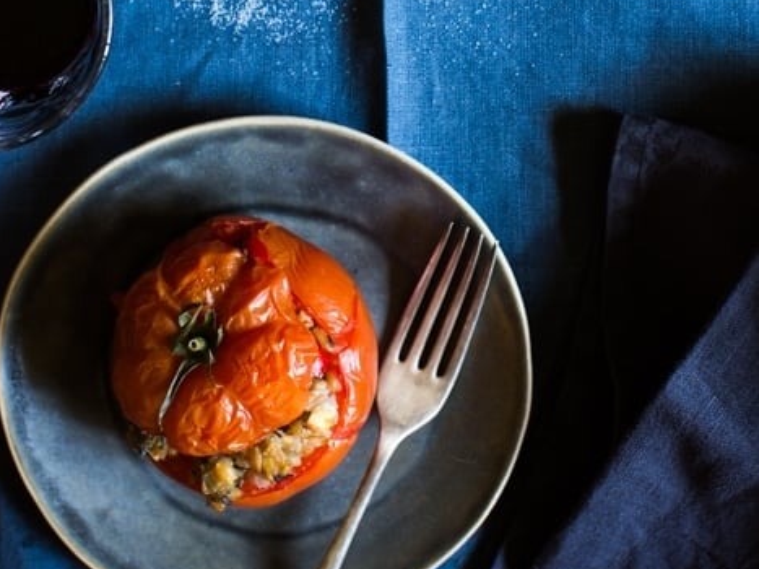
From the lens, the roasted red tomato at pixel (x=244, y=361) is about 640 millimetres away.
The roasted red tomato at pixel (x=244, y=361) has a width of 89 millimetres.
